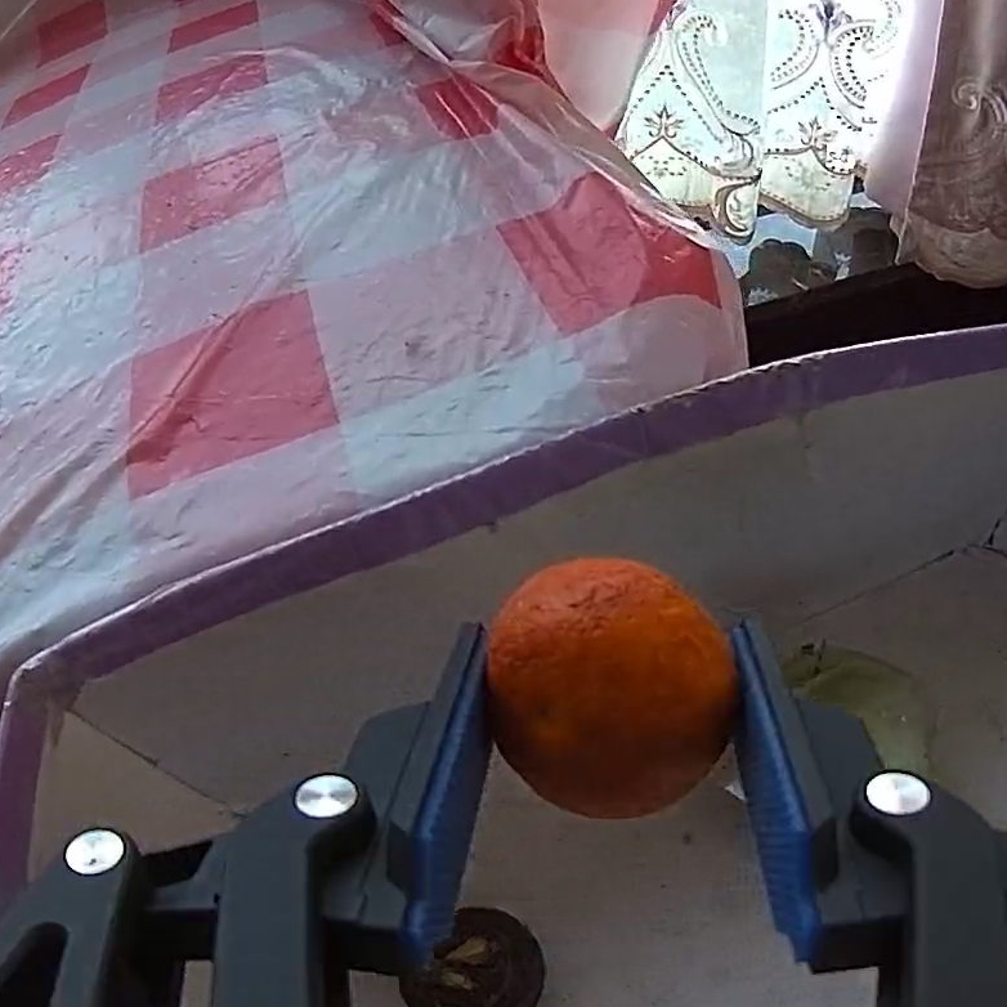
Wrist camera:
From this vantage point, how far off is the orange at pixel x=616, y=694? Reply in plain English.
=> It's about 98 mm away.
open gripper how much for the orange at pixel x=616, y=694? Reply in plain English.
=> Probably around 34 mm.
